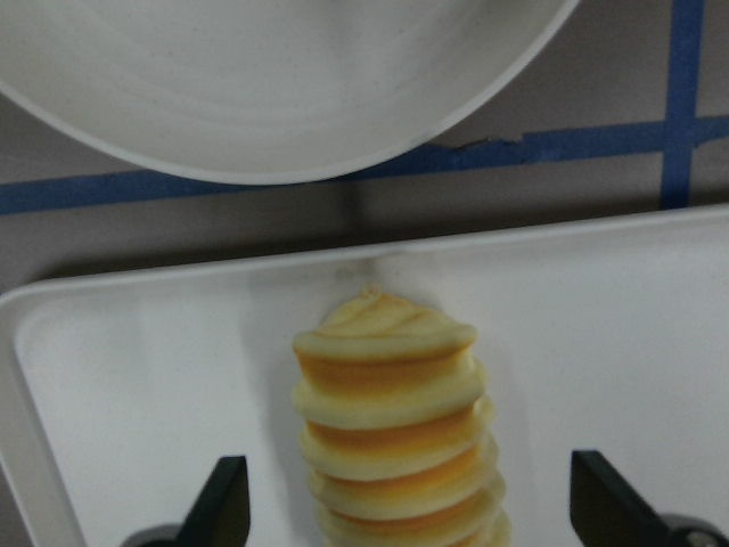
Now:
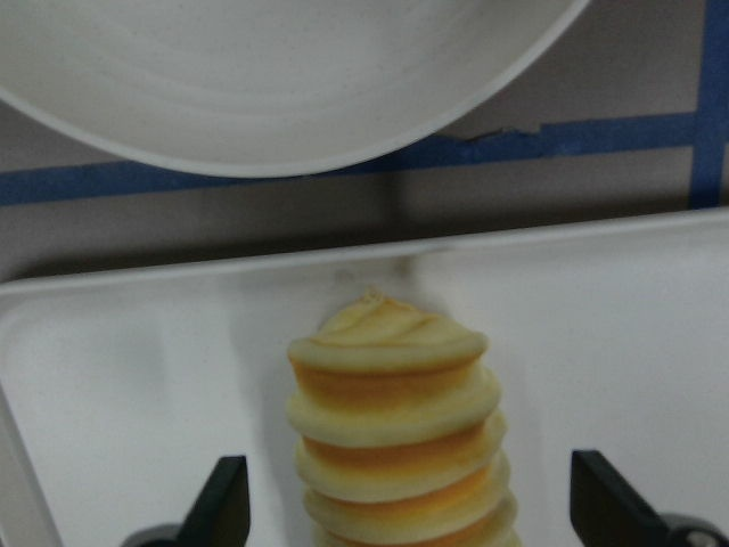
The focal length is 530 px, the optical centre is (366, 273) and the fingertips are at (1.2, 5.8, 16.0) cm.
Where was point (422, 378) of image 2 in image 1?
[415, 366]
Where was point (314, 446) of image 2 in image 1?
[318, 429]
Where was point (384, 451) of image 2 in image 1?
[381, 433]
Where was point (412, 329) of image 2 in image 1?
[407, 322]
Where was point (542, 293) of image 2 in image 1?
[527, 288]
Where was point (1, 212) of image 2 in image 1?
[27, 218]
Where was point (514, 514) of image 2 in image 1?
[502, 493]
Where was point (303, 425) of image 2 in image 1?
[307, 411]
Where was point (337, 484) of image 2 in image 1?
[339, 464]
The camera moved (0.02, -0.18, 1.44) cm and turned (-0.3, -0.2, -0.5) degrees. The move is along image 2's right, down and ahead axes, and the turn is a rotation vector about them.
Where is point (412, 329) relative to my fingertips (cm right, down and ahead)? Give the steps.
In image 1: (407, 322)
Lens distortion: small, but the point shifts too little to triangulate reliably
Depth by eye ≈ 14.7 cm
Right of the camera = (x - centre x) × depth / focal length = (412 - 366) × 14.7 / 530 = 1.3 cm
Down from the camera = (y - centre y) × depth / focal length = (329 - 273) × 14.7 / 530 = 1.6 cm
Offset = (right, down, depth) - fingertips = (1.3, 1.6, 14.7) - (1.2, 5.8, 16.0) = (0.1, -4.2, -1.3) cm
If I closed now, would that point be between the fingertips? no
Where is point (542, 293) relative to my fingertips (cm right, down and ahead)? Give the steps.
In image 1: (527, 288)
Lens distortion: small
With the camera's turn undone = (527, 288) rotated by (0.3, 0.2, 0.5) degrees = (529, 287)
Shift in x = 529 - 542 = -13 px
Pixels from centre = 529 - 366 = 163 px
Depth = (focal length × move right - pixels from centre × move ahead) / shift = (530 × 0.02 - 163 × 1.44) / (-13) = (10.6 - 234.72) / (-13) = -224.12 / (-13) = 17.2 cm
Right of the camera = (x - centre x) × depth / focal length = (542 - 366) × 17.2 / 530 = 5.7 cm
Down from the camera = (y - centre y) × depth / focal length = (293 - 273) × 17.2 / 530 = 0.6 cm
Offset = (right, down, depth) - fingertips = (5.7, 0.6, 17.2) - (1.2, 5.8, 16.0) = (4.5, -5.2, 1.2) cm
If I closed now, would that point be between the fingertips? no
